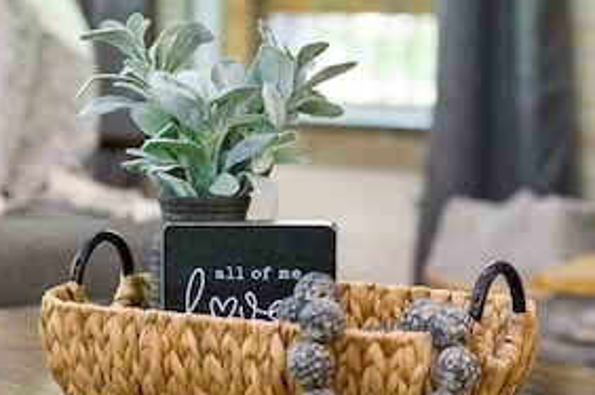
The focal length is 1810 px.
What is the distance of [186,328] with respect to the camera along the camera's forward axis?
1.67 meters

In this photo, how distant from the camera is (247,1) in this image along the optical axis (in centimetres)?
455

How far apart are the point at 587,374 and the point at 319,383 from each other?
0.51 m

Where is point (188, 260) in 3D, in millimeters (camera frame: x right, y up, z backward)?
(-105, -61, -1756)

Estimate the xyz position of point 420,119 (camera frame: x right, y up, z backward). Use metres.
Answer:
(0.29, 0.18, -4.27)

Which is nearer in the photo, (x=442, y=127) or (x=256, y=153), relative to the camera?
(x=256, y=153)

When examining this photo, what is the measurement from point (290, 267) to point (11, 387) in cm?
33

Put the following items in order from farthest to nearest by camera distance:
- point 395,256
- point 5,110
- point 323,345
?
point 395,256 → point 5,110 → point 323,345

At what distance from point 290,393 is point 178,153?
13.2 inches

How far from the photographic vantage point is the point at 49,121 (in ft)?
12.0

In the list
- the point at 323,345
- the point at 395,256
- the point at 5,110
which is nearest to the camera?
the point at 323,345

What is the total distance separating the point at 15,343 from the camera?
215 cm

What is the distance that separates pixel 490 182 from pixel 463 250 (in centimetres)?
22

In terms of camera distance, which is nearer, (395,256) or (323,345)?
(323,345)

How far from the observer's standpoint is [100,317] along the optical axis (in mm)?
1715

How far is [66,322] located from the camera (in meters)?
1.74

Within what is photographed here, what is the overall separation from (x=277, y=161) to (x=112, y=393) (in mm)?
334

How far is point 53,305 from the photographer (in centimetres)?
176

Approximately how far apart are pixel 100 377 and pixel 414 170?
252cm

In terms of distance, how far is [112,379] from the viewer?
172cm

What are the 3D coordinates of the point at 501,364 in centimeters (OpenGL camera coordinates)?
(19, -15, -168)

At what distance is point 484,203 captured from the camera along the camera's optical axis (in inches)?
152

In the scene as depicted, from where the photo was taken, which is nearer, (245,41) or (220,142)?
(220,142)
